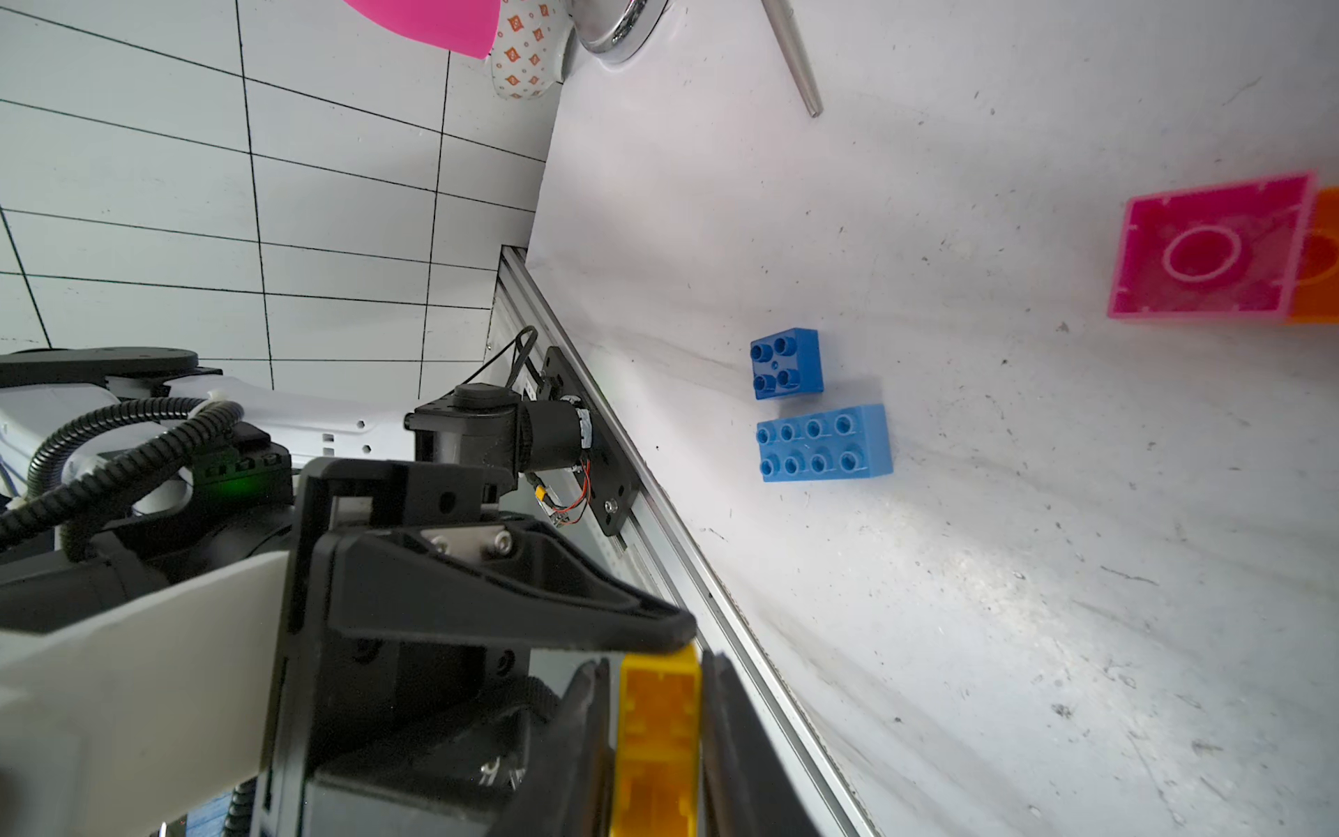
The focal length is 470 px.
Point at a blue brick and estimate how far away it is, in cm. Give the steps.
Pixel: (820, 446)
Edge pixels: (760, 456), (888, 438)
Apparent span = sqrt((888 - 760)^2 + (456 - 438)^2) = 129 px
Actual span ≈ 6.4 cm
Distance from the camera = focal length * actual span / apparent span = 470 * 6.4 / 129 = 23.3 cm
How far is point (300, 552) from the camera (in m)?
0.113
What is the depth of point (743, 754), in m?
0.068
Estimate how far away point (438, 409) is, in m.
0.359
